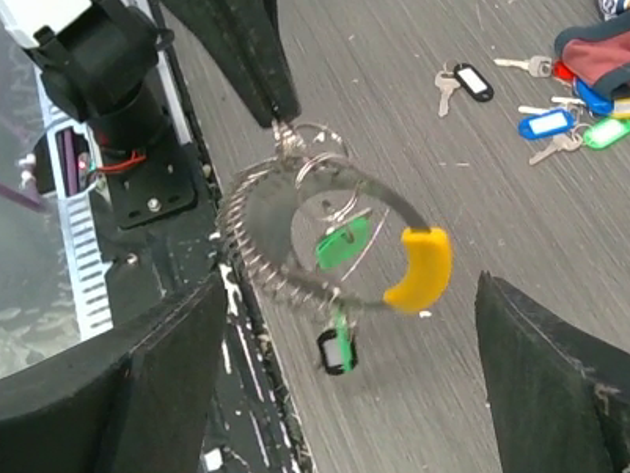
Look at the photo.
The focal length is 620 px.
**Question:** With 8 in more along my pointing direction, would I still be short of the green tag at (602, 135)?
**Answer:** yes

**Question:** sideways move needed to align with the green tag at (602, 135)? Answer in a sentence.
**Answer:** Centering the tool tip on the green tag at (602, 135) calls for a sideways translation of 0.211 m to the right.

